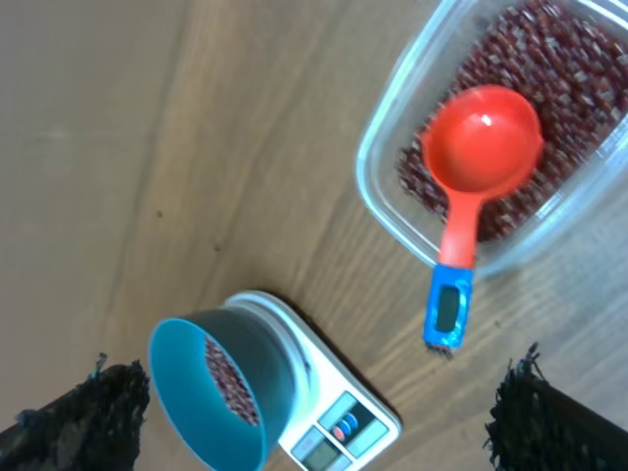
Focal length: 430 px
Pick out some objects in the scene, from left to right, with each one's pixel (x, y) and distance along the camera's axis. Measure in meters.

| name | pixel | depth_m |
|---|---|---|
| teal cup | [183, 385] | 0.467 |
| white kitchen scale | [335, 424] | 0.422 |
| red measuring spoon | [484, 143] | 0.259 |

